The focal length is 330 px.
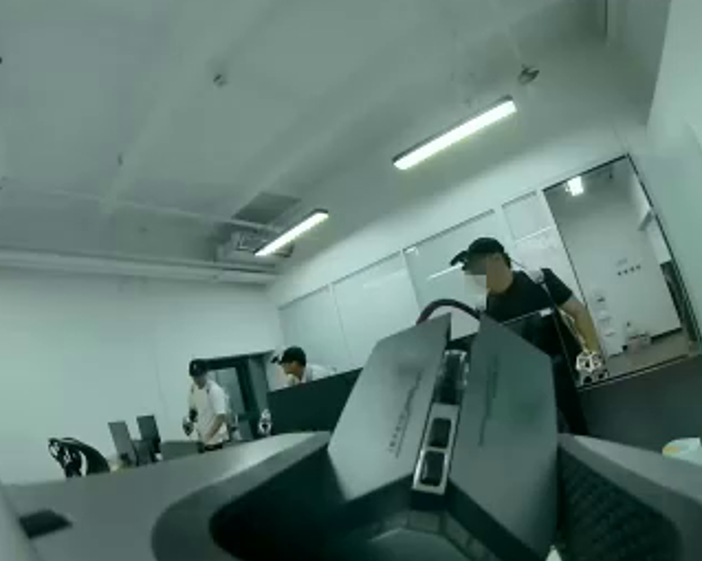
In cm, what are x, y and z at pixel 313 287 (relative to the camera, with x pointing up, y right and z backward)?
(-8.5, -48.4, -440.0)

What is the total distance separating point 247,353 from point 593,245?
494.6 centimetres

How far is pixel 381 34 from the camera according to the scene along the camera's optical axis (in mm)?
2207

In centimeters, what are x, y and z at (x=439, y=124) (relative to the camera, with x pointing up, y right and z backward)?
(162.5, 84.2, -314.6)

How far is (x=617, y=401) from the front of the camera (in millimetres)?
563

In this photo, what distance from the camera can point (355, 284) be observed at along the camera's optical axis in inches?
156.27

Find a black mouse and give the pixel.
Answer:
(447,546)

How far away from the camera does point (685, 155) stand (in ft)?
4.69

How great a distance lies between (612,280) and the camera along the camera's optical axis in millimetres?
3397

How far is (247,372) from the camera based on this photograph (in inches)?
200.81

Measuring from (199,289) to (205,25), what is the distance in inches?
133.99

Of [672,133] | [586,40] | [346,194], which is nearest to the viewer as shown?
[672,133]

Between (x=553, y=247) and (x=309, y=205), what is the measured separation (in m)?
3.05

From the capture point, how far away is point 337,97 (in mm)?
2836

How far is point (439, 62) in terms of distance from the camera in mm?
2384

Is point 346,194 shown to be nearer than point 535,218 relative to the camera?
No

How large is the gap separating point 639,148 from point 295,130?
10.494 feet
